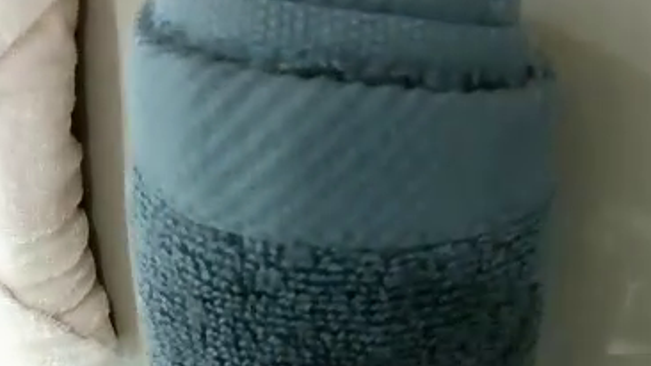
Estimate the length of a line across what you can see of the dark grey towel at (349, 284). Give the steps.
Real size ≈ 6.5 cm
Endpoints: (138, 288), (542, 282)
Size in pixels = √((542 - 138)² + (288 - 282)²) = 404 px
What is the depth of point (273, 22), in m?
0.075
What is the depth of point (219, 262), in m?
0.087
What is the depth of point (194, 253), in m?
0.088
